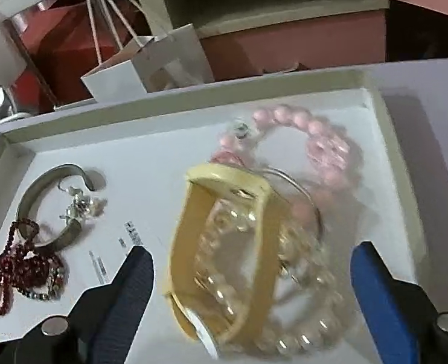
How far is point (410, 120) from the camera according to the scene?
0.20 metres

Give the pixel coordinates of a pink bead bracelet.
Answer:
(313, 137)

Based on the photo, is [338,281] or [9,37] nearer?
[338,281]

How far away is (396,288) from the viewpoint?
8.6cm

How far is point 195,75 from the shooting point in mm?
586

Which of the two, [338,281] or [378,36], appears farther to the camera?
[378,36]

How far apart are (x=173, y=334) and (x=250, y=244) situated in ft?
0.19

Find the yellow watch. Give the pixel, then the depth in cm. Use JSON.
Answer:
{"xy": [224, 246], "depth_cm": 18.6}

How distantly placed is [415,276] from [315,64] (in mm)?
533

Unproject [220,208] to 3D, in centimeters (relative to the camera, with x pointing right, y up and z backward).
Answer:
(-0.2, -1.2, -17.8)

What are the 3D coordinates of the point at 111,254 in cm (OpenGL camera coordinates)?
(-6.4, -4.2, -20.3)

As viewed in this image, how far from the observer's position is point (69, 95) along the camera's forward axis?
648 mm

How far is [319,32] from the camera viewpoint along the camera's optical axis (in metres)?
0.55

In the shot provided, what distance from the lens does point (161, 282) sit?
18.4 cm

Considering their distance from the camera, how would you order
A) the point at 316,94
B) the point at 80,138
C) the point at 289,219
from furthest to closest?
1. the point at 80,138
2. the point at 316,94
3. the point at 289,219

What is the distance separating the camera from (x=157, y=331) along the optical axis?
16.8cm

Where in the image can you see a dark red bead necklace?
(24, 271)

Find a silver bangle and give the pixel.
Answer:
[49,197]

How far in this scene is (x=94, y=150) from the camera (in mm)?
263

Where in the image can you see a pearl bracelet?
[313, 299]

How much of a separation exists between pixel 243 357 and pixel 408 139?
0.15 m
